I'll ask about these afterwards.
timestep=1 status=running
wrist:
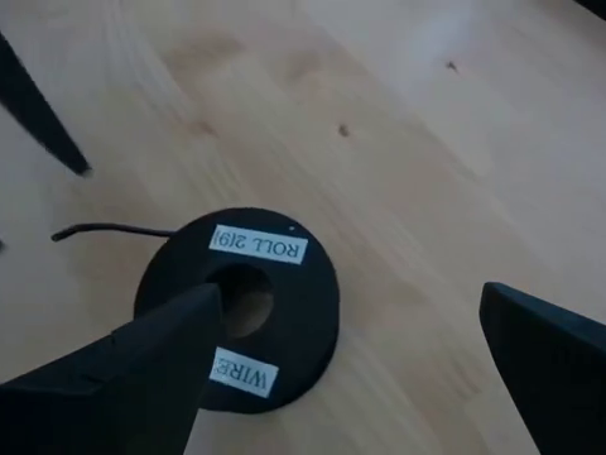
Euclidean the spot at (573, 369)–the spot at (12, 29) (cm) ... 32
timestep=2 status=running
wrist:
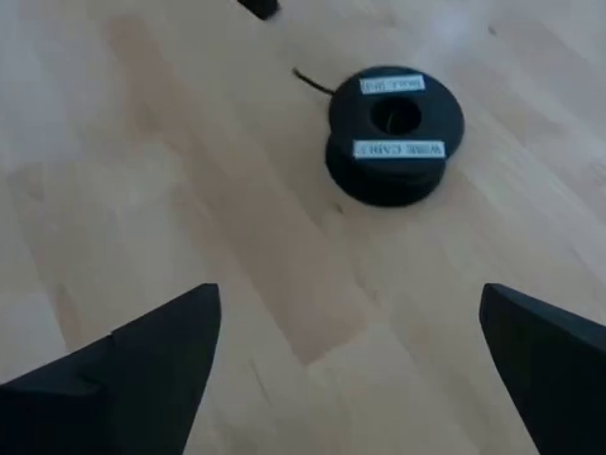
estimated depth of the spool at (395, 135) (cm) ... 20
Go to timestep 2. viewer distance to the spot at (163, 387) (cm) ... 8
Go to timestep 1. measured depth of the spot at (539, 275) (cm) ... 16
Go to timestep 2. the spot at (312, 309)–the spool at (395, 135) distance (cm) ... 9
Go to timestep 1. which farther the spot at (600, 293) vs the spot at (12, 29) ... spot at (12, 29)
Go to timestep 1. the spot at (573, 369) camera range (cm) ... 7
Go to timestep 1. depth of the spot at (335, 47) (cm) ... 23
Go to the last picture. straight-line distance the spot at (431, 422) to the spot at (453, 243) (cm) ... 9
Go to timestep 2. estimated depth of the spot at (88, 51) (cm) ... 27
